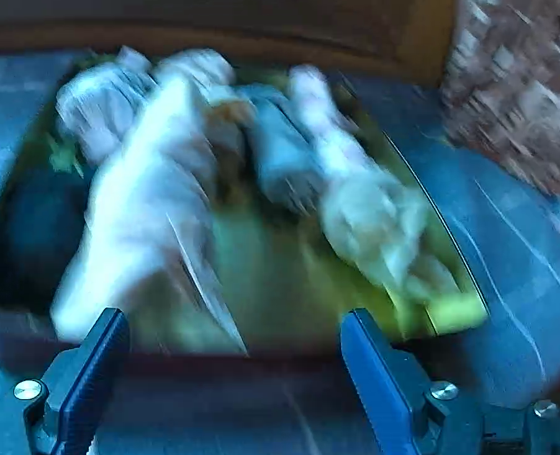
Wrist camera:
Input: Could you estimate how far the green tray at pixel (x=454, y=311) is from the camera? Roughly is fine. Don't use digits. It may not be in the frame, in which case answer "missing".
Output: twenty centimetres
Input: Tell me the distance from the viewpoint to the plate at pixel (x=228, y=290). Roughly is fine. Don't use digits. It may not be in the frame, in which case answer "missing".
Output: missing
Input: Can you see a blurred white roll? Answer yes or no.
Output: yes
